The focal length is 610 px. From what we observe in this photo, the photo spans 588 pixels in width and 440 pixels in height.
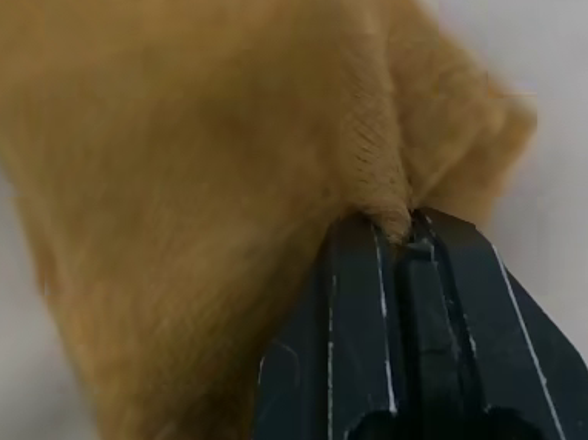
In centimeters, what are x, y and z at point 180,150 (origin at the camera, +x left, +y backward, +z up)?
(1.7, -9.5, 1.1)

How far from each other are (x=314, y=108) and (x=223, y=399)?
4.4cm

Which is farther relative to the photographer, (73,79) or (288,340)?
(73,79)

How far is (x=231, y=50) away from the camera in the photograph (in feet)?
0.330

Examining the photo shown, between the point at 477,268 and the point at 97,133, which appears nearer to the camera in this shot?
the point at 477,268

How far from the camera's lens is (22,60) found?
3.96 inches

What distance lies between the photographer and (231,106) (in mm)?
97

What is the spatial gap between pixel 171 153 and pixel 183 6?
2.8 centimetres

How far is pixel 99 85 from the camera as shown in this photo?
0.099m

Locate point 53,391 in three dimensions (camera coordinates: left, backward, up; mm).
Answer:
(36, -96, -26)

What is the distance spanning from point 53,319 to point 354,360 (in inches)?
2.19

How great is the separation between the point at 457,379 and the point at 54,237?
6.1 cm

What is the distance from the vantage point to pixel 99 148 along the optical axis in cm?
9.5

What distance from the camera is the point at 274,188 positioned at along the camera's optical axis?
0.092 meters

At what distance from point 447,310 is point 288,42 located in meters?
0.053

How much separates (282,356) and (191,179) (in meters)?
0.038

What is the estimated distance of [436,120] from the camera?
0.308ft

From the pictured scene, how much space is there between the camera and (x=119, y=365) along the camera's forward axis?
0.272 feet

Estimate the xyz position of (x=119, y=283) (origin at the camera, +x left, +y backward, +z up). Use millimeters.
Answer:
(24, -87, -9)

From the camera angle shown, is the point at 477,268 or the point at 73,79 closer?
the point at 477,268

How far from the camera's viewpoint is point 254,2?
10.2 centimetres
